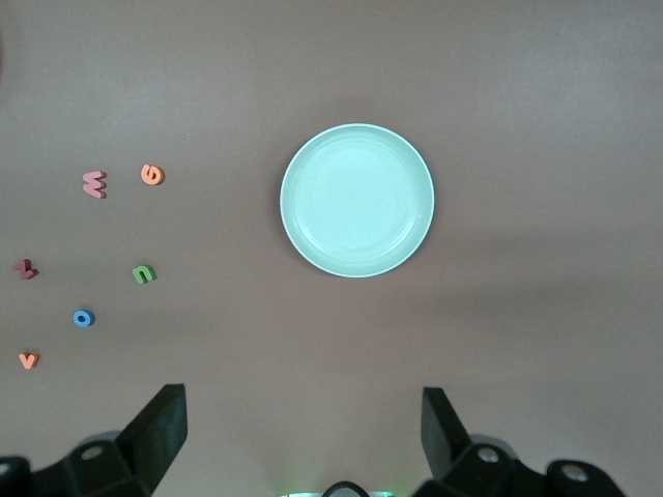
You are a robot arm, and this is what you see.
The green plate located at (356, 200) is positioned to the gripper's right.
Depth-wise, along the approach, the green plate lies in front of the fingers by 38.4 cm.
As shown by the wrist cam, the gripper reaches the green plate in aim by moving up.
